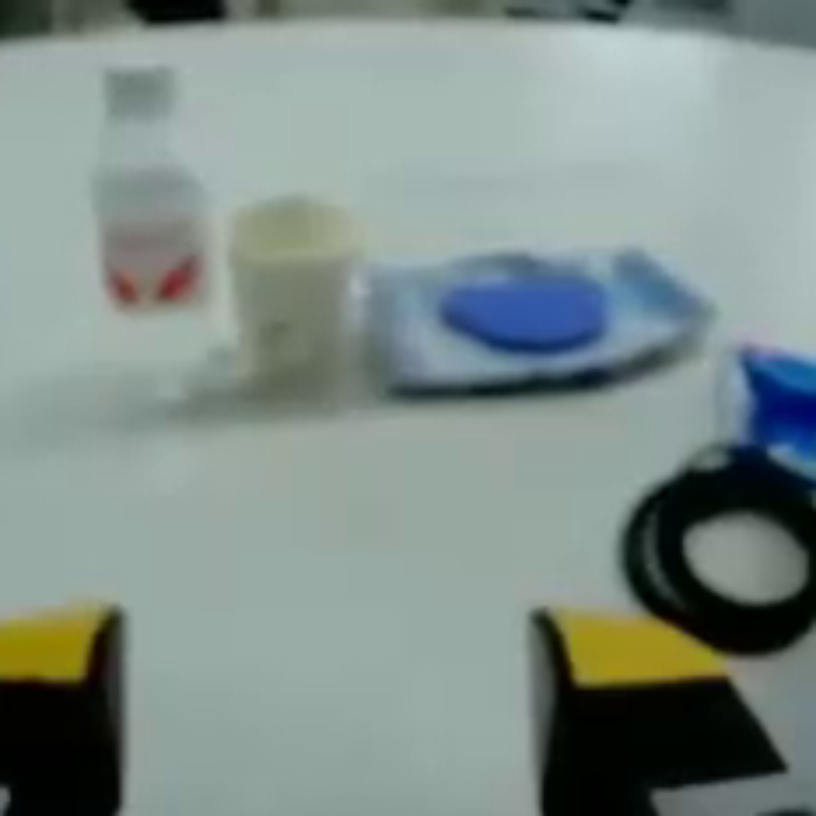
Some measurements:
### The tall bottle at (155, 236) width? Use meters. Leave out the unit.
0.047

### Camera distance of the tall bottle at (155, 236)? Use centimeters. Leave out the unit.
32.8

